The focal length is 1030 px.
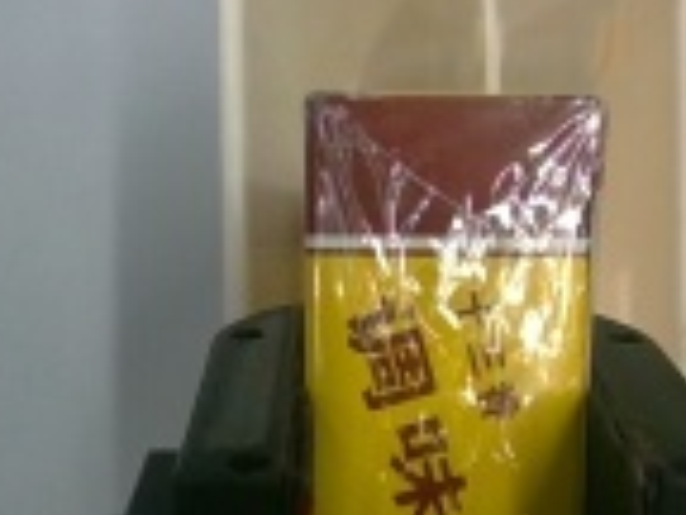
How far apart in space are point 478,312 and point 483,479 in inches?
0.58

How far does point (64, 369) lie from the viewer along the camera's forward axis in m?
0.234

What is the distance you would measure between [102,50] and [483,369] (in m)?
0.171

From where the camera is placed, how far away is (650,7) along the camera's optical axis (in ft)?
0.671

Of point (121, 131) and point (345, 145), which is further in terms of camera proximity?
point (121, 131)

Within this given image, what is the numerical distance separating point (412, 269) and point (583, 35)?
5.42 inches

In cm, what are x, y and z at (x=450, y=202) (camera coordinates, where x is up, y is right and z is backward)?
(0.5, 0.9, -9.2)

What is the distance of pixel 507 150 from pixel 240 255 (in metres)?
0.056

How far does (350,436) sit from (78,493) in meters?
0.160

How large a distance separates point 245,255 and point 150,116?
0.344 ft

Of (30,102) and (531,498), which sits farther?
(30,102)

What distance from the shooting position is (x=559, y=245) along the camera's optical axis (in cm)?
9.2

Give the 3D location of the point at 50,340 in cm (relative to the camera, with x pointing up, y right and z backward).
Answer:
(-1.9, -6.7, -23.5)

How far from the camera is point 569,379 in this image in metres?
0.091

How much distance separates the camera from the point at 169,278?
0.233 m

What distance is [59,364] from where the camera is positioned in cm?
23.4

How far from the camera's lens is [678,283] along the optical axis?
217mm

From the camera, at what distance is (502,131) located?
0.304 ft

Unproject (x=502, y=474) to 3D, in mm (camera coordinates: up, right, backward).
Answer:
(-19, 14, -89)

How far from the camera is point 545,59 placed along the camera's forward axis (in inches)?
8.57
